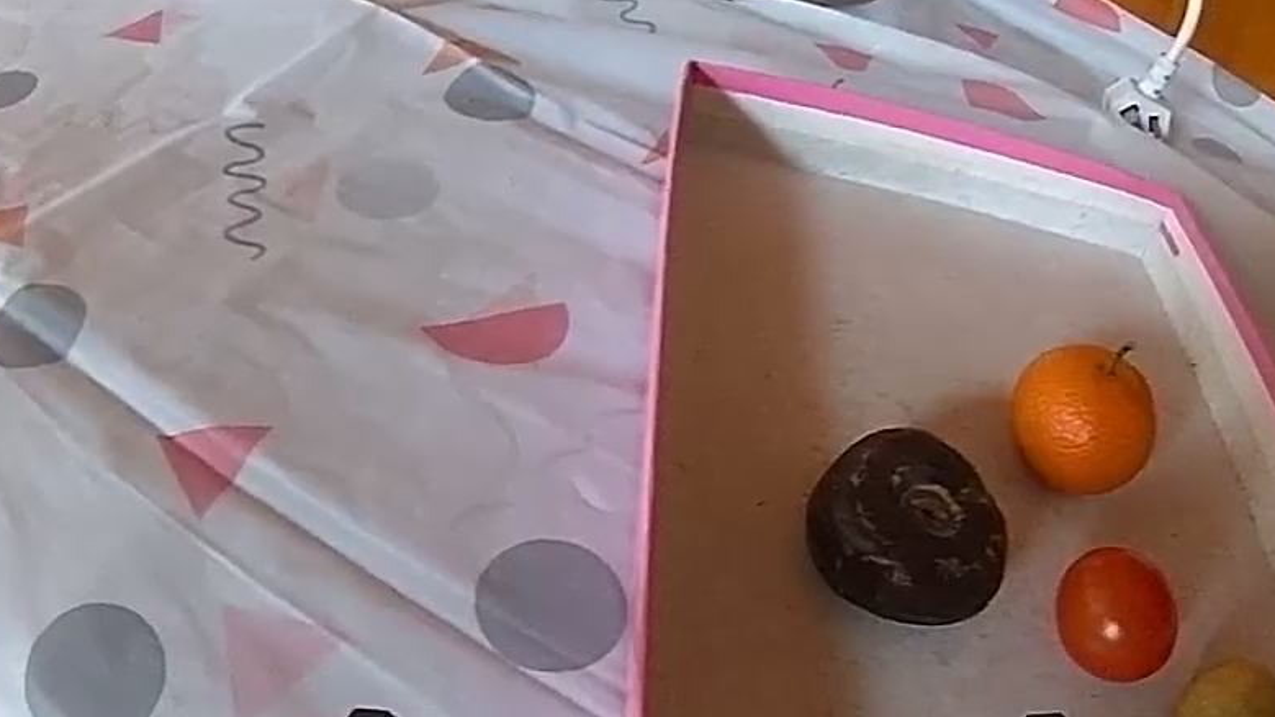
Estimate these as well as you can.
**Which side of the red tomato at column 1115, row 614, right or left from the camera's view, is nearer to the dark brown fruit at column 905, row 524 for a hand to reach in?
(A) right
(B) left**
B

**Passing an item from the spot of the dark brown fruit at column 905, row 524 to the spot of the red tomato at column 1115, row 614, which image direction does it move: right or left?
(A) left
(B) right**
B

